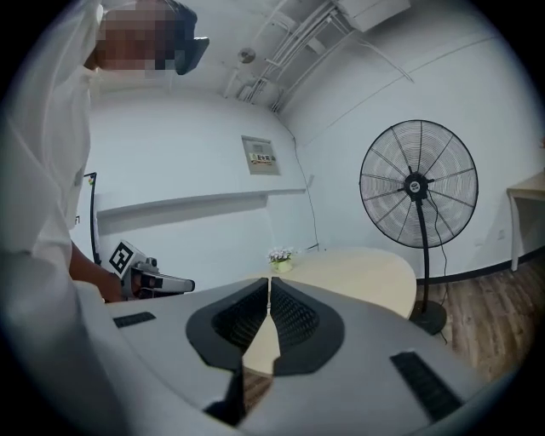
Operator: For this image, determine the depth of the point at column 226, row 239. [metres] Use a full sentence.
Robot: The point at column 226, row 239 sits 1.20m from the camera.
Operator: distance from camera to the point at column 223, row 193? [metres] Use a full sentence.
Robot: The range from the camera to the point at column 223, row 193 is 1.14m.
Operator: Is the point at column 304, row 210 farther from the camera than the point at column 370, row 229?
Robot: yes
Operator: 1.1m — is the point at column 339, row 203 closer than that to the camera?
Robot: no
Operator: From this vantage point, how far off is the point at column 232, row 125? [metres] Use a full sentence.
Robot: The camera's distance to the point at column 232, row 125 comes out to 1.39m.
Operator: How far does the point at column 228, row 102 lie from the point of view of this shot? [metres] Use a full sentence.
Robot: The distance between the lens and the point at column 228, row 102 is 1.45m.
